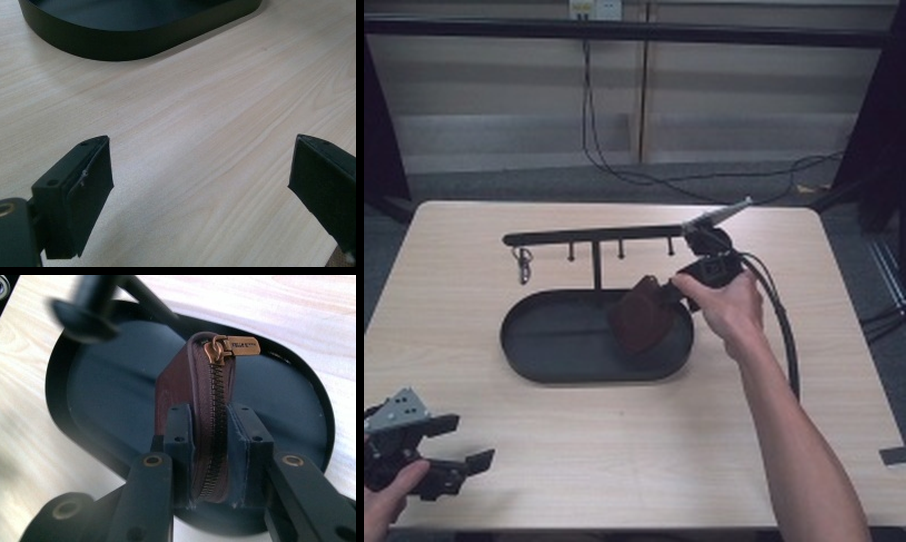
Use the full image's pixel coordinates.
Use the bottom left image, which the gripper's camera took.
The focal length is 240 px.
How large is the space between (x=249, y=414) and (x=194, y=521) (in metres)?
0.14

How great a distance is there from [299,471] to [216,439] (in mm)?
40

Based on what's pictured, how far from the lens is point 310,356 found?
0.19 meters

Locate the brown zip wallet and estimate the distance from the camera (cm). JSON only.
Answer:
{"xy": [196, 403], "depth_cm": 10.3}

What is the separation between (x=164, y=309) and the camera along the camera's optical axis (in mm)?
190

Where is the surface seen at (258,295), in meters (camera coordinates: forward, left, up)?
(0.215, -0.073, 0.102)

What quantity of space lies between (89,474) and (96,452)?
0.089 feet

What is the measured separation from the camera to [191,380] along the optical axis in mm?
105

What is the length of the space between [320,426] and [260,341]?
79 millimetres

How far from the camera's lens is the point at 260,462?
0.07 metres

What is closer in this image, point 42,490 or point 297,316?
point 297,316

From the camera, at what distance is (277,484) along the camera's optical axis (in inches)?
2.61

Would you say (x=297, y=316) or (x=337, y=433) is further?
(x=297, y=316)

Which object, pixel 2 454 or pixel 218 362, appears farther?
pixel 2 454

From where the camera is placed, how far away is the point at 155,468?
0.07m

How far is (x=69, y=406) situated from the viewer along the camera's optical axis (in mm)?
298

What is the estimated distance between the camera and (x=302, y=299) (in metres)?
0.20

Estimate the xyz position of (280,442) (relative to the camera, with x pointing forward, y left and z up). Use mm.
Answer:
(185, -79, -26)
